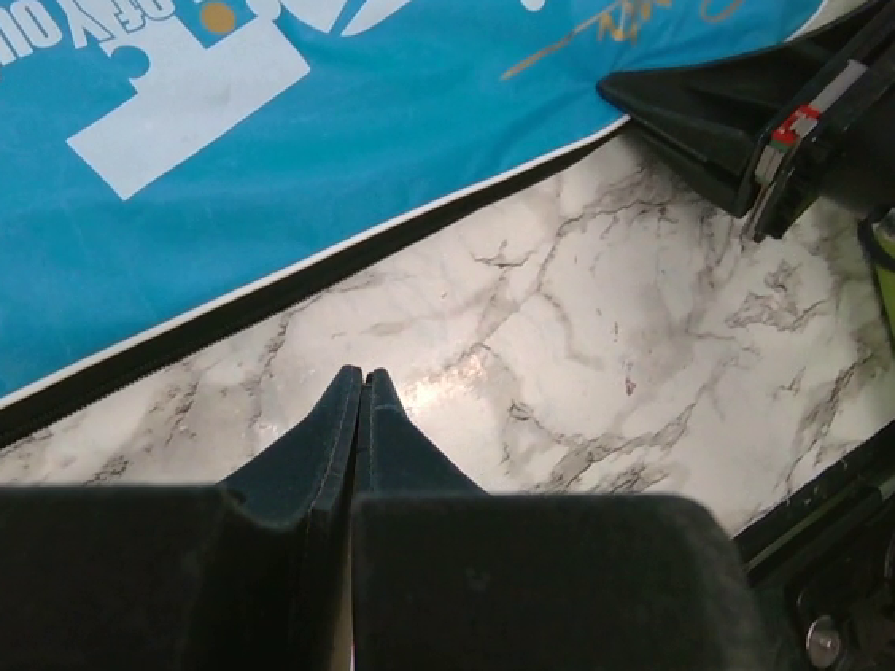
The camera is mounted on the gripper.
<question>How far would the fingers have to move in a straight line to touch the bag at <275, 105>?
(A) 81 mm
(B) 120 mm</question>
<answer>B</answer>
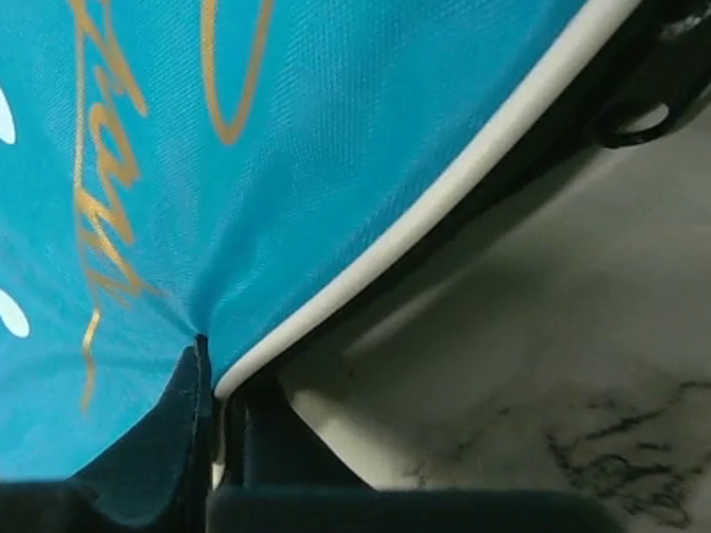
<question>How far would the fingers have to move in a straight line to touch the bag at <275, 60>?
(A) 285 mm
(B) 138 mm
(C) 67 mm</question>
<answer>C</answer>
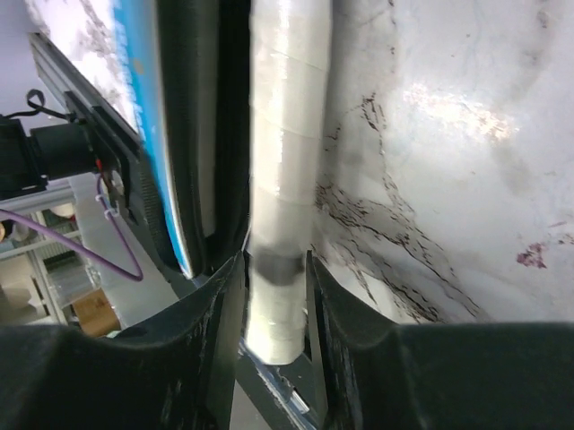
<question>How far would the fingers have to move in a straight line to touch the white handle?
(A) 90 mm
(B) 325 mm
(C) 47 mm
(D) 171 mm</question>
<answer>C</answer>
